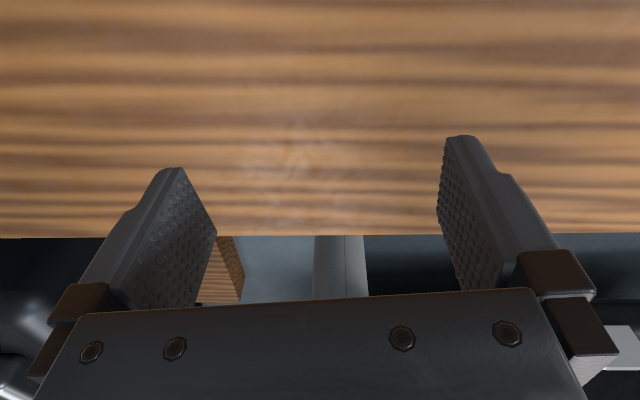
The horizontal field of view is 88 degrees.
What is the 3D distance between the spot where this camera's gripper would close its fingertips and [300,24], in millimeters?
172

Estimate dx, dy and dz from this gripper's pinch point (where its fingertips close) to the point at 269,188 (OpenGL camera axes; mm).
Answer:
(-54, 9, -231)

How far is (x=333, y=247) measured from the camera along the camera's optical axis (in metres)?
1.026

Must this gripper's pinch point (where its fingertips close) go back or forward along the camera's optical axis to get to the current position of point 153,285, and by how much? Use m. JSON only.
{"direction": "back", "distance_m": 0.031}

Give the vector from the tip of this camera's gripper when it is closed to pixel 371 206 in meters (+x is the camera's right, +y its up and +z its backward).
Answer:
(0.060, -0.011, -0.247)

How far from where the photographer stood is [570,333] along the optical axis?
2.46 inches

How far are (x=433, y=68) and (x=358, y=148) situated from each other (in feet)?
0.314

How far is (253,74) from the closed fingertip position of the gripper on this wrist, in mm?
182

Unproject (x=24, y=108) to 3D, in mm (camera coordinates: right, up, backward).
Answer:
(-267, 83, -300)

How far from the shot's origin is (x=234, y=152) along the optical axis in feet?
1.081

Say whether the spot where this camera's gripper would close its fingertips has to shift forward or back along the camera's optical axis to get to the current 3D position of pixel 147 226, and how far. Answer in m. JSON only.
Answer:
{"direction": "back", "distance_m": 0.029}

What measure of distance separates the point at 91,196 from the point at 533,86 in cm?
45.7

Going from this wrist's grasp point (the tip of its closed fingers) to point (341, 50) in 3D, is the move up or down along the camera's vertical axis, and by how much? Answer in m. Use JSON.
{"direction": "up", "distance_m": 0.113}

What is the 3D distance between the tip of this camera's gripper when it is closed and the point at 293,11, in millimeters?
174

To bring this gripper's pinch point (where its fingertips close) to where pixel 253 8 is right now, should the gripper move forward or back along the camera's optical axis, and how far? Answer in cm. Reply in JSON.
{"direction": "forward", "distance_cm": 10.9}

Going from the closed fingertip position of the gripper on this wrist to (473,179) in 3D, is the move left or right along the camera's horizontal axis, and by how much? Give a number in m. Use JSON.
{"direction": "right", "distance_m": 0.046}

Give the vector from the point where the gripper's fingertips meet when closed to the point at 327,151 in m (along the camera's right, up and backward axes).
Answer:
(0.009, 0.044, -0.195)

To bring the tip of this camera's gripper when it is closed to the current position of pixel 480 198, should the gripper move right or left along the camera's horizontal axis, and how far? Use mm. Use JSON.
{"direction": "right", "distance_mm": 45}

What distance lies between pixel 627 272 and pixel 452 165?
2527mm

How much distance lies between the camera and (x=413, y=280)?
2005 mm
